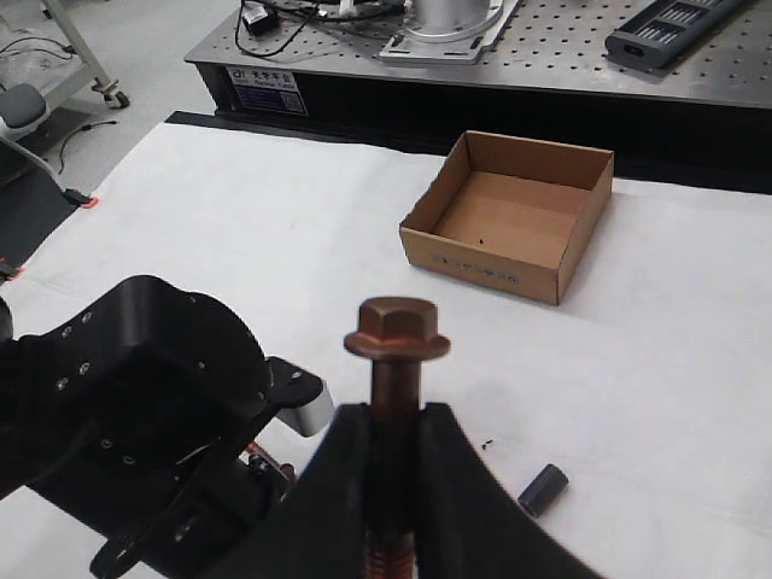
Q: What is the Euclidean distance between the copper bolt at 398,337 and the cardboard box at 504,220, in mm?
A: 492 mm
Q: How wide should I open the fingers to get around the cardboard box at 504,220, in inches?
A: 6.1 in
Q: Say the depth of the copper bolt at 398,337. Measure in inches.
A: 4.0 in
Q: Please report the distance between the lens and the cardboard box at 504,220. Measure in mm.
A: 579 mm
